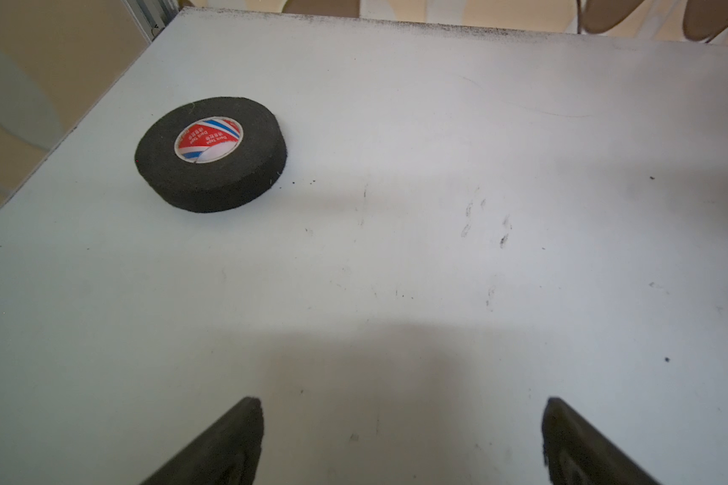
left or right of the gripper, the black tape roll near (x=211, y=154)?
left
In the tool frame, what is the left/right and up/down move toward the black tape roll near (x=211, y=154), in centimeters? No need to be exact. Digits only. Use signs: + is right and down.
(-12, -6)
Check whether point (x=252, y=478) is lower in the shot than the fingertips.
yes
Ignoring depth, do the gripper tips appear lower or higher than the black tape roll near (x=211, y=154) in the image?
lower
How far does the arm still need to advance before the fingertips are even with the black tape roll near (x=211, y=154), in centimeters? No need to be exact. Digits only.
13
